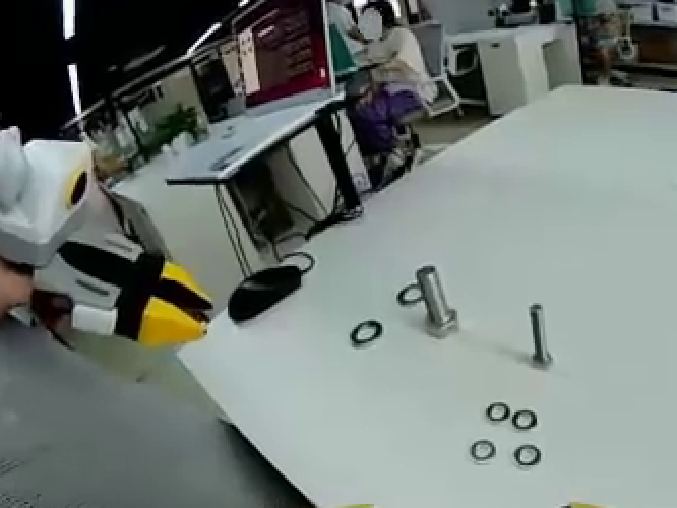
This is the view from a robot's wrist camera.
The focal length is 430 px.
Question: How far is the spot at (253, 187) from me, looking through this camera? Answer in mm. Digits only.
Answer: 2769

Question: Need the farther of the spot at (568, 338) and the spot at (651, 39) from the camera.
Answer: spot at (651, 39)

Question: Work out how far the spot at (503, 476) is from the spot at (635, 23). Answer in mm. Digits only.
Answer: 5730

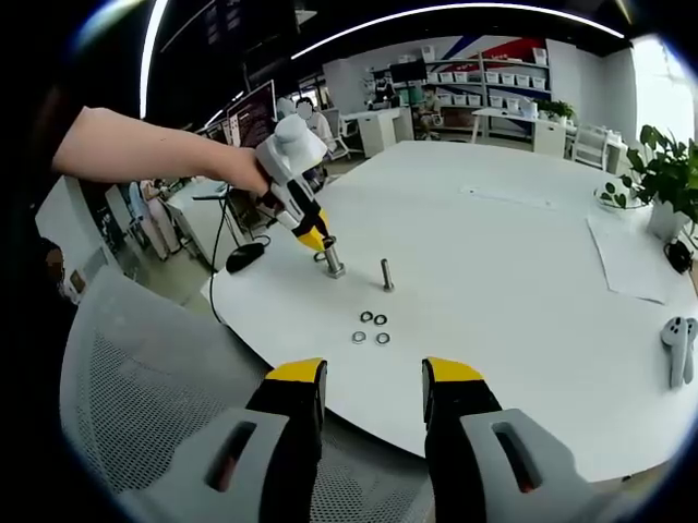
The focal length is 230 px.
Question: How far is the spot at (540, 186) from me, looking through this camera? Answer in mm. Digits only.
Answer: 519

Question: Need the farther of the spot at (414, 319) and the spot at (507, 105) from the camera.
Answer: spot at (507, 105)

Question: Work out how far the spot at (414, 319) is from the spot at (191, 260). Answer in mm. Digits only.
Answer: 3034

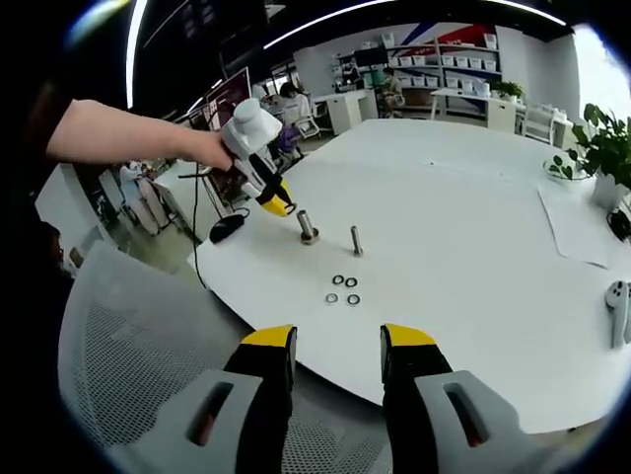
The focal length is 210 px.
Question: How far is the spot at (366, 377) from me, looking through this camera? Answer in mm. Digits only.
Answer: 201

Question: Need the farther of the spot at (328, 124) and the spot at (483, 310) from the camera.
Answer: spot at (328, 124)

Question: Work out how far the spot at (412, 102) is from the spot at (366, 377). Answer in mm. Digits only.
Answer: 5697

